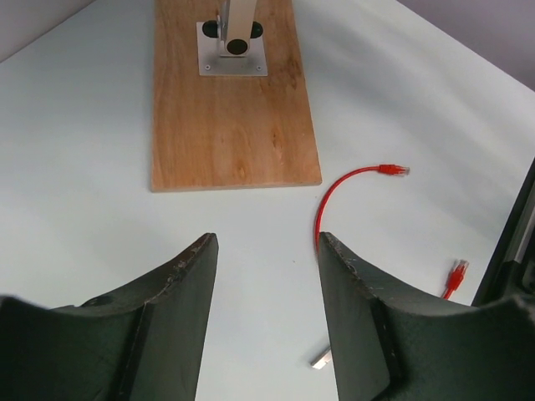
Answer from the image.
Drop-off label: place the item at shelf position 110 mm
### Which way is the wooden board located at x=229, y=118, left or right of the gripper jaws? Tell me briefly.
Left, judging by the image.

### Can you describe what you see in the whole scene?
I see a pale tabletop with a wooden board near the top, which has a metal plate and an upright post fixed to it. A red cable with plugs at its ends lies to the right, partly hidden behind one of my dark gripper fingers. A small pale object also pokes out beside that finger.

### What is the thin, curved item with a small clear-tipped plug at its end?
It looks like a network cable.

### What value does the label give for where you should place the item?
The label gives a shelf position of 110 mm.

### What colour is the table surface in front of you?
The table surface is white.

